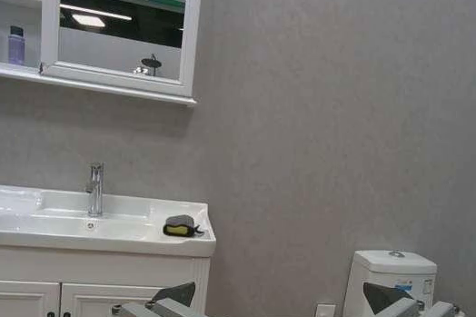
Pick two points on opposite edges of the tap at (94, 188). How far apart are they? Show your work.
True size ≈ 19.4 cm
Edge pixels: (94, 163), (94, 216)
Apparent size = 216 − 163 = 53 px
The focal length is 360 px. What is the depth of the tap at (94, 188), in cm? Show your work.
Distance = focal length × true size / apparent size = 360 × 19.4 / 53 = 131.8 cm
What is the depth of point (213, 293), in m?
1.509
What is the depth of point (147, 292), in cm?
97.9
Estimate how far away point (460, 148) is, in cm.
165.8
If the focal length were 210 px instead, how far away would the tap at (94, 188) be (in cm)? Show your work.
Distance = focal length × true size / apparent size = 210 × 19.4 / 53 = 76.9 cm
